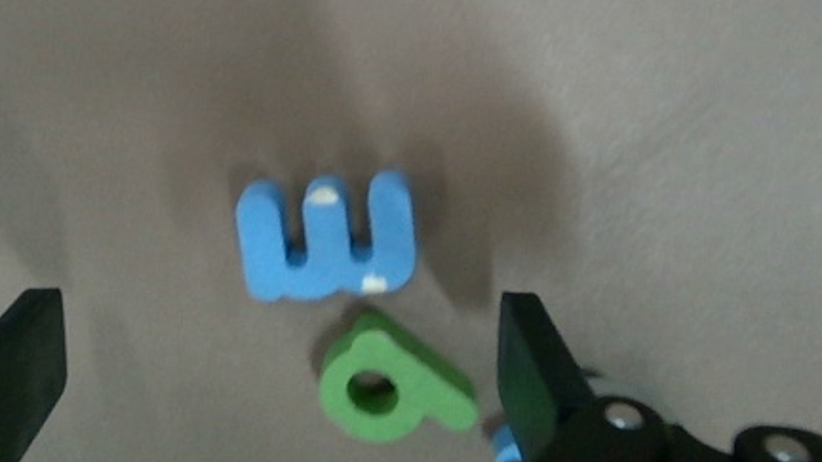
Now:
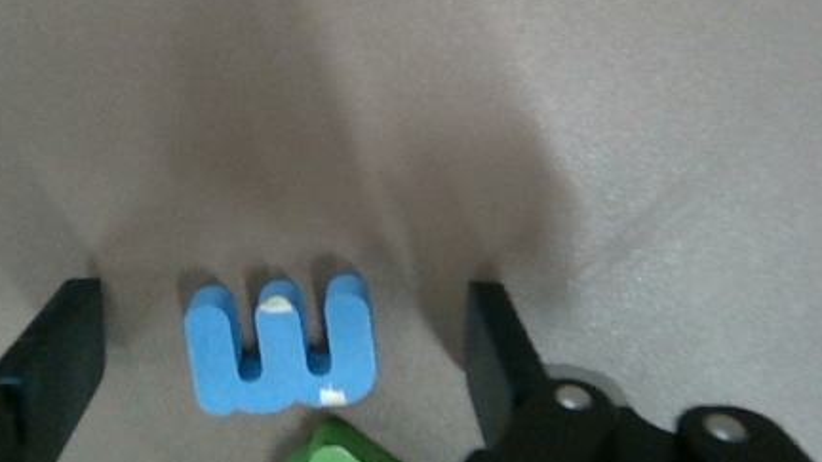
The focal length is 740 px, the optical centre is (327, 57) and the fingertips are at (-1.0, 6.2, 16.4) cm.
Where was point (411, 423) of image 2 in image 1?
[446, 314]
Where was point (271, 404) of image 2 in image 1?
[316, 289]
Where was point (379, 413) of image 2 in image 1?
[417, 303]
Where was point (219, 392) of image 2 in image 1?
[267, 279]
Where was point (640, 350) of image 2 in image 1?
[661, 248]
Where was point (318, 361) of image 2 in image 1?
[361, 250]
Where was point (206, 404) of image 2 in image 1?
[255, 290]
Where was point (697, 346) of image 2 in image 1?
[717, 245]
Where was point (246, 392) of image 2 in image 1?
[293, 279]
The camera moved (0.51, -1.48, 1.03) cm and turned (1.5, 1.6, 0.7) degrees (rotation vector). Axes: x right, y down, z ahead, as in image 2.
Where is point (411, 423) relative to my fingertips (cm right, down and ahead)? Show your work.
Match in image 1: (446, 314)
Lens distortion: small
With the camera's turn undone = (446, 314) rotated by (-1.5, -1.6, -0.7) degrees = (429, 333)
Disparity in y = 333 - 423 = -90 px
Pixels from centre = 333 - 57 = 276 px
Depth = (focal length * move down - pixels from centre * move ahead) / disparity = (740 * (-1.48) - 276 * 1.03) / (-90) = (-1095.2 - 284.28) / (-90) = -1379.48 / (-90) = 15.3 cm
Right of the camera = (x - centre x) * depth / focal length = (411 - 327) * 15.3 / 740 = 1.7 cm
Down from the camera = (y - centre y) * depth / focal length = (423 - 57) * 15.3 / 740 = 7.6 cm
From the fingertips = (right, down, depth) - fingertips = (1.7, 7.6, 15.3) - (-1.0, 6.2, 16.4) = (2.7, 1.4, -1.1) cm
Between the fingers? maybe
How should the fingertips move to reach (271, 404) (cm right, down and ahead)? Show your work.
Match in image 1: (316, 289)
Lens distortion: small
With the camera's turn undone = (316, 289) rotated by (-1.5, -1.6, -0.7) degrees = (298, 311)
Disparity in y = 311 - 404 = -93 px
Pixels from centre = 311 - 57 = 254 px
Depth = (focal length * move down - pixels from centre * move ahead) / disparity = (740 * (-1.48) - 254 * 1.03) / (-93) = (-1095.2 - 261.62) / (-93) = -1356.82 / (-93) = 14.6 cm
Right of the camera = (x - centre x) * depth / focal length = (271 - 327) * 14.6 / 740 = -1.1 cm
Down from the camera = (y - centre y) * depth / focal length = (404 - 57) * 14.6 / 740 = 6.8 cm
From the fingertips = (right, down, depth) - fingertips = (-1.1, 6.8, 14.6) - (-1.0, 6.2, 16.4) = (-0.1, 0.6, -1.8) cm
Between the fingers? yes
